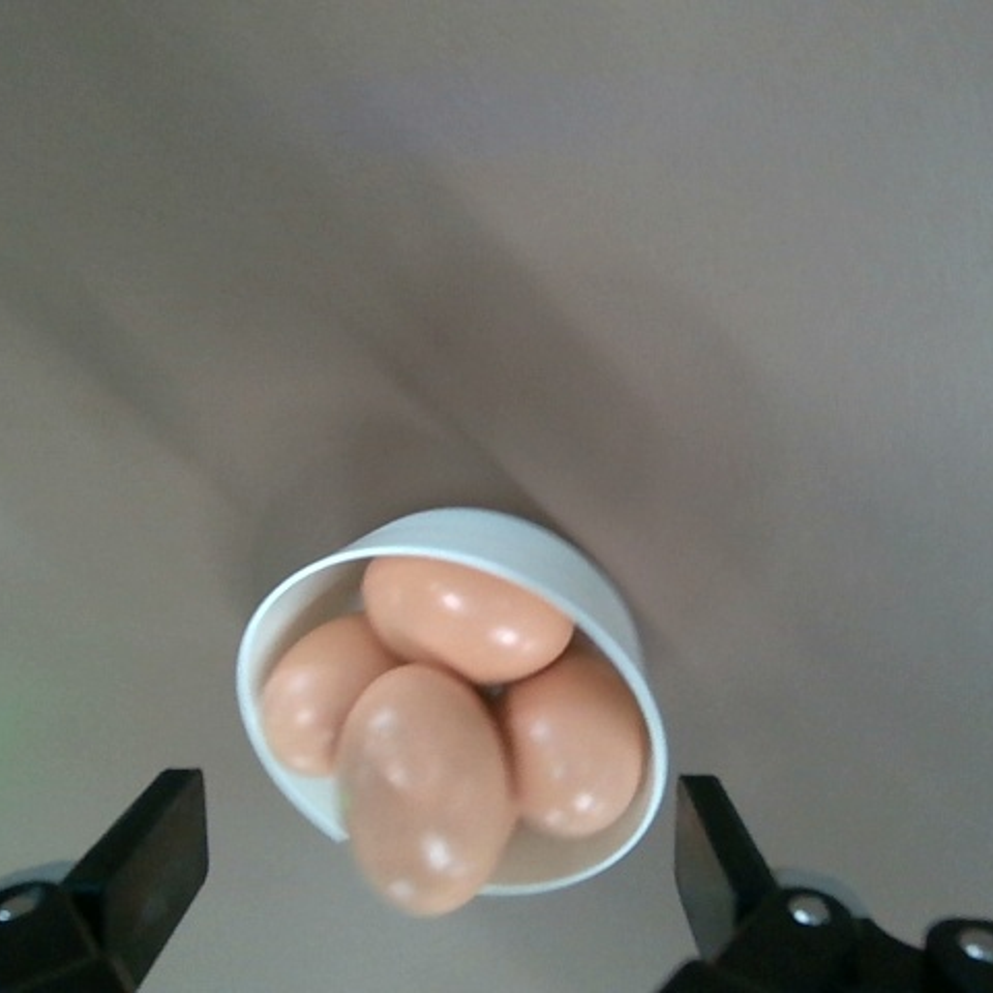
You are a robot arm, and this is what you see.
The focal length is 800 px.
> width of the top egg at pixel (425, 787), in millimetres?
~43 mm.
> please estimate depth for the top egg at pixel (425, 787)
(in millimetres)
~193 mm.
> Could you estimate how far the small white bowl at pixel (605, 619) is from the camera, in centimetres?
~20.6 cm.
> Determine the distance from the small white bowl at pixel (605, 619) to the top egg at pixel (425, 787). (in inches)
~2.4 in.
